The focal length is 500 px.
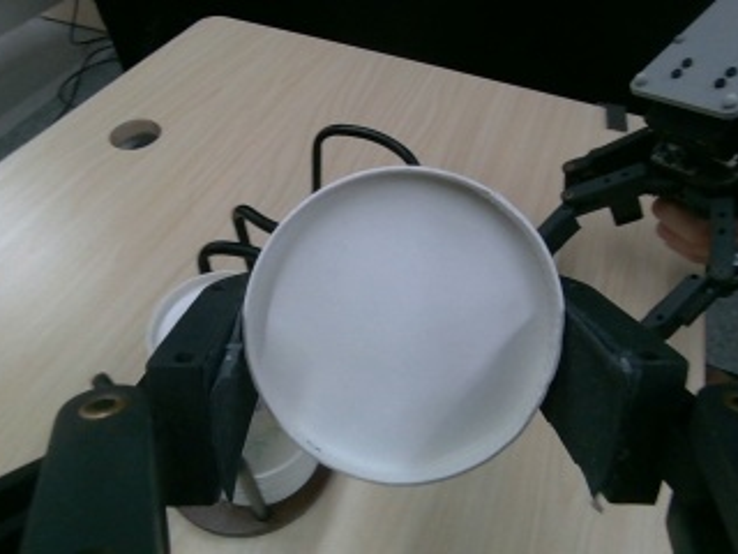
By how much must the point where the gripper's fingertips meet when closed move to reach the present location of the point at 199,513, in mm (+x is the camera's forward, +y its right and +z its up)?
(149, -95, -119)

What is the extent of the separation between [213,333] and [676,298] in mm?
254

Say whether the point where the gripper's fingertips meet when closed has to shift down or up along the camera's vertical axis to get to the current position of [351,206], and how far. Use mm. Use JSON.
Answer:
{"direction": "up", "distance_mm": 20}

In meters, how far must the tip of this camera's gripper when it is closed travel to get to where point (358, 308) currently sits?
0.03

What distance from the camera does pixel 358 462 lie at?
0.279 ft

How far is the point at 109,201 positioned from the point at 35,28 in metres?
1.65

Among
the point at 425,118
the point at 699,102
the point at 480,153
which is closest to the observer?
the point at 699,102

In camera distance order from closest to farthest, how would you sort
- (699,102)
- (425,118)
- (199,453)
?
(199,453) → (699,102) → (425,118)

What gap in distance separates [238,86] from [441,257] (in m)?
0.51

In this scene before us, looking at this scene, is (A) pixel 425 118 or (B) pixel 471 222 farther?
(A) pixel 425 118

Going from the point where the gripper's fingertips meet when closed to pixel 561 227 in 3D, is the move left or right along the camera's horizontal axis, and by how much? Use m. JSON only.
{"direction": "right", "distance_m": 0.116}

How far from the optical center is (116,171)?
44.1cm

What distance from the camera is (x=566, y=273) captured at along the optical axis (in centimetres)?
39.1

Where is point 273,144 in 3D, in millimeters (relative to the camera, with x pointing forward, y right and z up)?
(473, -91, 126)

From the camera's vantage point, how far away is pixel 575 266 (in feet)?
1.30

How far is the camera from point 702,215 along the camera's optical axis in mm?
304

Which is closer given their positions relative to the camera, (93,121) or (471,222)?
(471,222)

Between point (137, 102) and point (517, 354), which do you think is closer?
point (517, 354)

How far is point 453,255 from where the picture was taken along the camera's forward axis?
0.286 feet

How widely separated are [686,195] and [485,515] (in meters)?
0.21

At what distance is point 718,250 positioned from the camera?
0.26m

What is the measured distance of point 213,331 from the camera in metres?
0.08

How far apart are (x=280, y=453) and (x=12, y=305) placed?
25.4cm

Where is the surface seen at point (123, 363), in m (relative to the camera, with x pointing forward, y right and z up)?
(0.325, -0.163, -0.058)

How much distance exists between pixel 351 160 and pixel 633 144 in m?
0.24

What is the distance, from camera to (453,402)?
0.287 ft

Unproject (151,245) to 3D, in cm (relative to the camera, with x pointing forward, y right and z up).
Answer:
(38.8, -17.3, 2.5)
